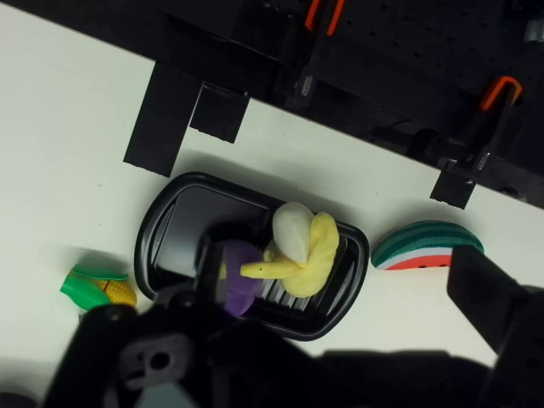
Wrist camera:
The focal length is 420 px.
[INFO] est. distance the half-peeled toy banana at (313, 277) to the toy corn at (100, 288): 8.6 inches
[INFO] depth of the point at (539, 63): 17.2 inches
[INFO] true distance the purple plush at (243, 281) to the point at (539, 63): 14.7 inches
